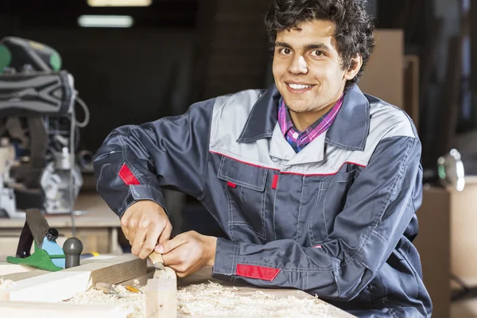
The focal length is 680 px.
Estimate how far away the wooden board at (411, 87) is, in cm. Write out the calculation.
Edge pixels: (415, 55), (415, 126)
Physical span ≈ 35.9 cm
Span in pixels = 126 − 55 = 71 px
Distance from the camera = focal length × physical span / span in pixels = 680 × 35.9 / 71 = 343.8 cm
